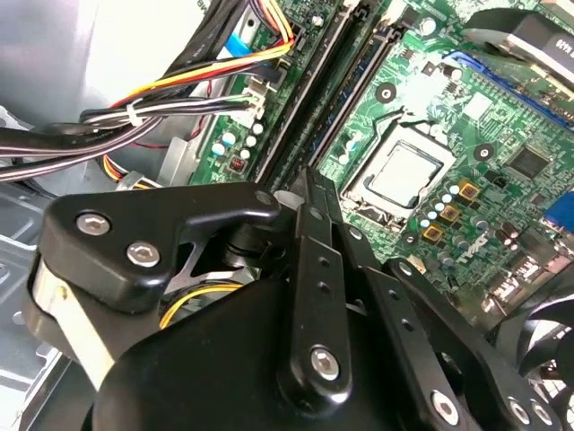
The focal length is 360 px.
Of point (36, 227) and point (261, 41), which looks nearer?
point (261, 41)

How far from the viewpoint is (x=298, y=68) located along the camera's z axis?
199 mm

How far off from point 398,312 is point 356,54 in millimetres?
149

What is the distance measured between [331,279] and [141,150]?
0.196 m

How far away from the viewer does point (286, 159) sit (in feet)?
0.725

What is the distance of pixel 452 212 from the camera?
23.6 centimetres

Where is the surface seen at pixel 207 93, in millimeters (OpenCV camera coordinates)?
(-48, -72, 216)

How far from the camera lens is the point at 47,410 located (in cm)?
19.5

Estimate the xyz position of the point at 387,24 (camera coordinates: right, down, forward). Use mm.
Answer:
(50, -93, 175)

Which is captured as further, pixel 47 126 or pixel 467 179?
pixel 467 179

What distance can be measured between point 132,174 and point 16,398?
130mm

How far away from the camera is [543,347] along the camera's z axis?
205 mm

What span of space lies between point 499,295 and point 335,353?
0.259m

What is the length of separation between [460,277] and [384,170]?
117 millimetres

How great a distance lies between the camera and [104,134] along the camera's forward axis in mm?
165

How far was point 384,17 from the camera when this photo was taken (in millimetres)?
172

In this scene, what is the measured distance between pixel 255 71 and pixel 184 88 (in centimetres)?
3.3

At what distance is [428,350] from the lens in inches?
3.14

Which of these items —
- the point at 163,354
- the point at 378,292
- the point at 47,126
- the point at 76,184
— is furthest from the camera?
the point at 76,184

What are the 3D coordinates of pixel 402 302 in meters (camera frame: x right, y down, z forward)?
(0.031, 0.023, 0.093)

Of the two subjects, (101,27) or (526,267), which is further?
(526,267)

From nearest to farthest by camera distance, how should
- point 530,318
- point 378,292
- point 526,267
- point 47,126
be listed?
point 378,292, point 47,126, point 530,318, point 526,267

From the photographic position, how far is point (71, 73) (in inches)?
8.71
